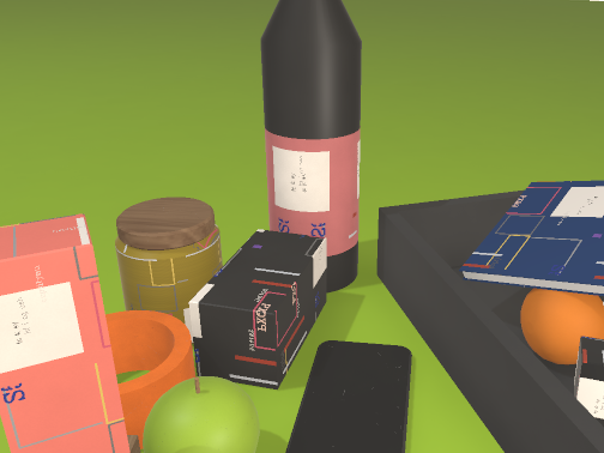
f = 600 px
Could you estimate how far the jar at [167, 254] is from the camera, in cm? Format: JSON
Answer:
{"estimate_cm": 47.8}
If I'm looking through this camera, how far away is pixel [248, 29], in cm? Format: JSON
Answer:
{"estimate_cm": 235.1}
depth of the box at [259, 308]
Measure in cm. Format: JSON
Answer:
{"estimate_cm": 44.1}
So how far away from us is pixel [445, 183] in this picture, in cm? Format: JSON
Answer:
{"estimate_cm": 84.0}
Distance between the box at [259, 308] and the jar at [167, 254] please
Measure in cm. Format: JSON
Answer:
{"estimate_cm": 8.9}
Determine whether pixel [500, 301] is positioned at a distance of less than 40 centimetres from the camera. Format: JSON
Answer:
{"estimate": false}
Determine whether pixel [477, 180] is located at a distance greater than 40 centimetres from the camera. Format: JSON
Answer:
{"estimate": true}
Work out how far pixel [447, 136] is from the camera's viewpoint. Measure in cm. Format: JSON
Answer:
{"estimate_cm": 105.3}
